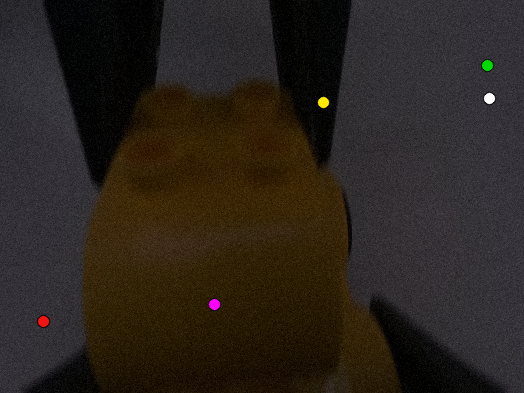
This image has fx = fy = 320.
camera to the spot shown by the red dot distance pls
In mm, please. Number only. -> 105
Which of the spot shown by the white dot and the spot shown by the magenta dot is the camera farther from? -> spot shown by the white dot
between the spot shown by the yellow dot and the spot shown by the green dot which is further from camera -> spot shown by the green dot
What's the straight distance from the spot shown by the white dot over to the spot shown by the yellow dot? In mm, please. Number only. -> 172
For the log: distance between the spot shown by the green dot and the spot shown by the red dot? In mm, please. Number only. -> 264
